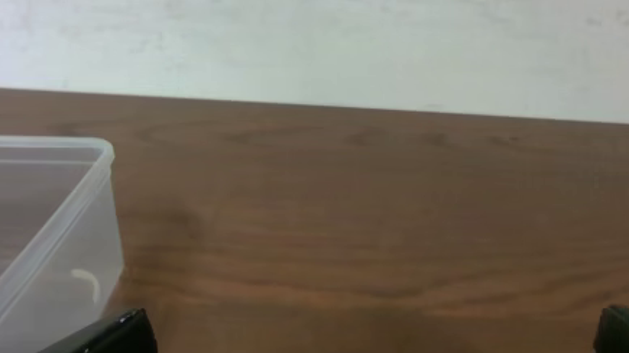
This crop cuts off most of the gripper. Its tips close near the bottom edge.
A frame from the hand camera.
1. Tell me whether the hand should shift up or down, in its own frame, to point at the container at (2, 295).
down
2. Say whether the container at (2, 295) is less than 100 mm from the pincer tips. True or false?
false
